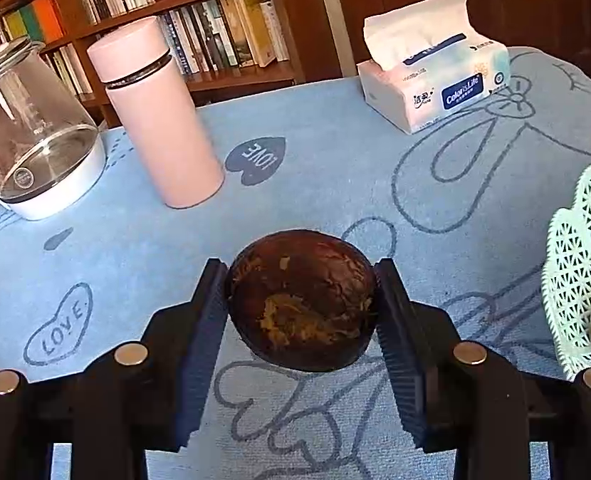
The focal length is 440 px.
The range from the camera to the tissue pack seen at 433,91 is 348 mm.
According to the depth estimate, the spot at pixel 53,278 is 347 mm from the camera.
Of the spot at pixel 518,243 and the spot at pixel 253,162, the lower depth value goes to the spot at pixel 518,243.
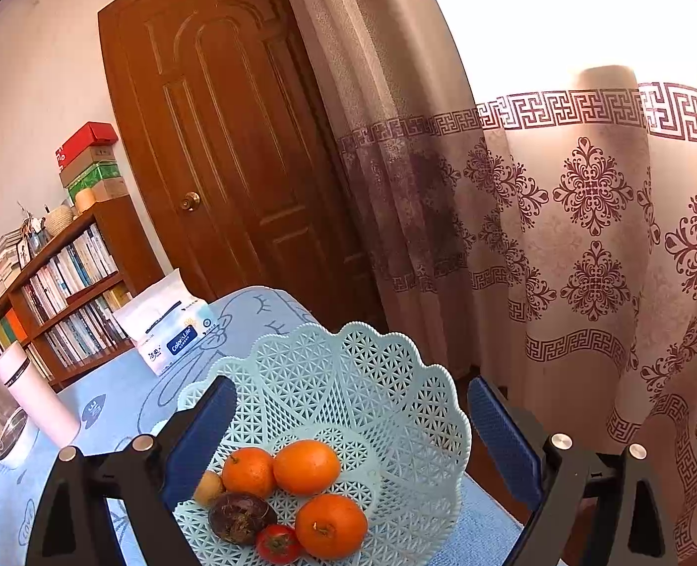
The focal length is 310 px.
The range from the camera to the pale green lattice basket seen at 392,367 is 196 mm.
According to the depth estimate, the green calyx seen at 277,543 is 113 mm from the camera.
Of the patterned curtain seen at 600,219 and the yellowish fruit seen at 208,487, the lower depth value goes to the yellowish fruit.
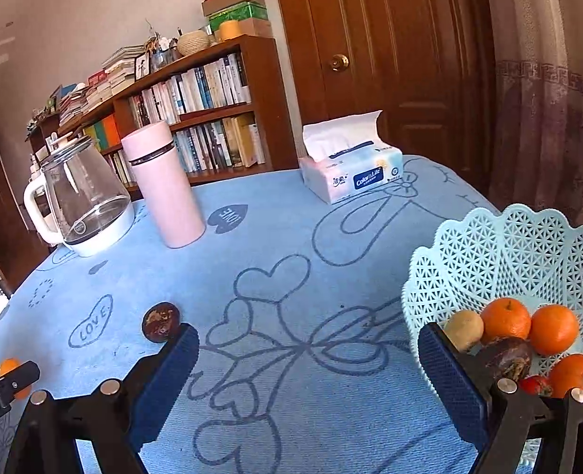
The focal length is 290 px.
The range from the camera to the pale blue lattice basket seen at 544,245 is 180 mm.
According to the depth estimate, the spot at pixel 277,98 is 1053 mm from the camera.
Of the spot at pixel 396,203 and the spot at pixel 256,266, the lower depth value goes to the spot at pixel 256,266.
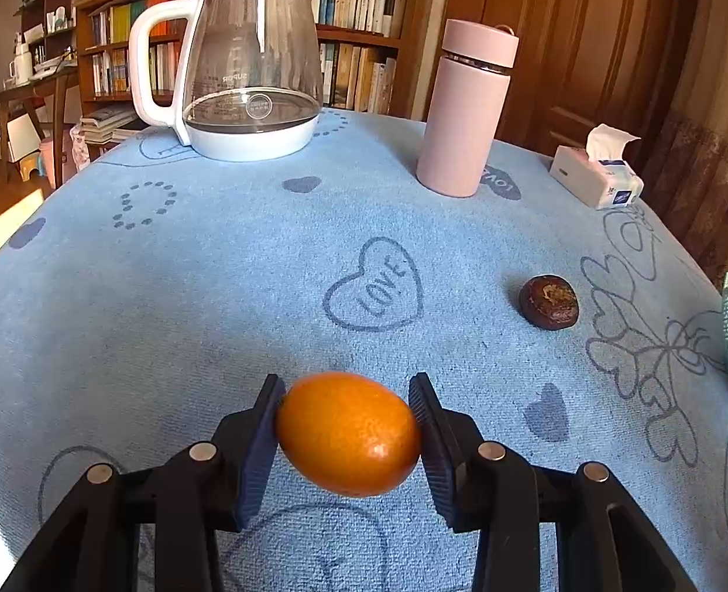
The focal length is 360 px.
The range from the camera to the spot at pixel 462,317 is 210 mm.
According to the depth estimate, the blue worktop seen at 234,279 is 199 mm from the camera.
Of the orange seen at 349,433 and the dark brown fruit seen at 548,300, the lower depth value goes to the orange.
